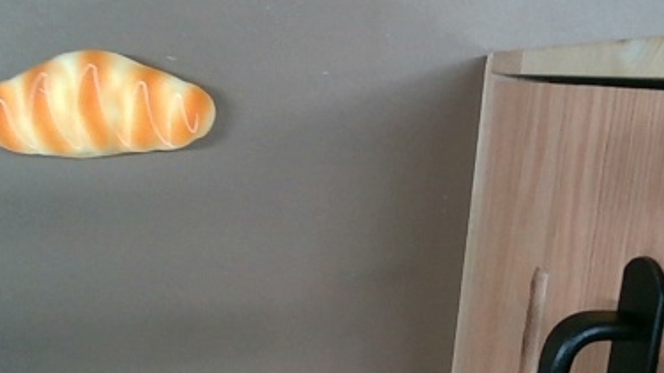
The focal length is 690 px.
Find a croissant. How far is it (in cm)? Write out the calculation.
Position in the image: (94, 106)
Endpoints: (86, 50), (96, 155)
Apparent span = √((96 - 86)² + (155 - 50)²) = 105 px
Physical span ≈ 6.2 cm
Distance = focal length · physical span / apparent span = 690 · 6.2 / 105 = 40.7 cm
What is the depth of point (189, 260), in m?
0.465
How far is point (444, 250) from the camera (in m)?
0.495
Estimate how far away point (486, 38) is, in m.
0.466
